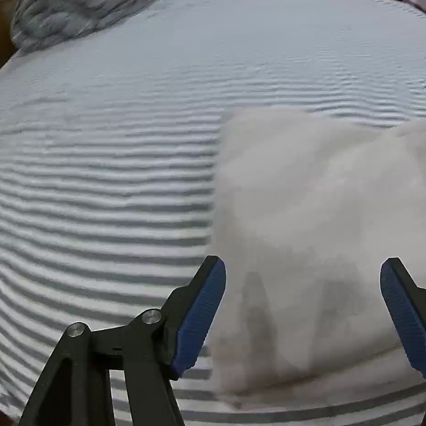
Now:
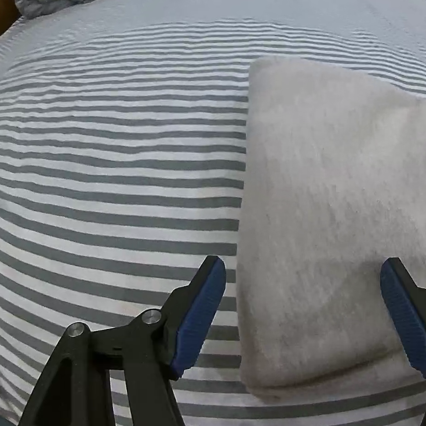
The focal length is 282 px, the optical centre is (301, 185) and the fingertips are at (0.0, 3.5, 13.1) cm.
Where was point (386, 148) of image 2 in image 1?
[337, 186]
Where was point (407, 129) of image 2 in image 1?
[360, 166]
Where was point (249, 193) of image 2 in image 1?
[218, 233]
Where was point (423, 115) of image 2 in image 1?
[378, 151]
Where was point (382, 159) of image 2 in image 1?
[332, 198]
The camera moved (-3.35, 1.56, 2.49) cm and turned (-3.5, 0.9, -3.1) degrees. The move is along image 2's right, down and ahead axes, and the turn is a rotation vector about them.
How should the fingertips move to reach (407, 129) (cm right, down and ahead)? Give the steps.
Match in image 1: (360, 166)
Lens distortion: too large to triangulate
Depth by eye: about 17.8 cm
Right of the camera: about 7.2 cm
Down from the camera: about -3.7 cm
From the fingertips = (right, down, depth) - fingertips = (7.2, -3.7, 17.8) - (0.0, 3.5, 13.1) = (7.2, -7.2, 4.7) cm
Between the fingers? no
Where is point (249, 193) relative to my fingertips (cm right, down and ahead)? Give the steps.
Match in image 1: (218, 233)
Lens distortion: too large to triangulate
Depth by eye: about 13.9 cm
Right of the camera = (x - centre x) * depth / focal length = (249 - 301) * 13.9 / 282 = -2.6 cm
Down from the camera = (y - centre y) * depth / focal length = (193 - 185) * 13.9 / 282 = 0.4 cm
From the fingertips = (right, down, depth) - fingertips = (-2.6, 0.4, 13.9) - (0.0, 3.5, 13.1) = (-2.6, -3.1, 0.8) cm
Between the fingers? no
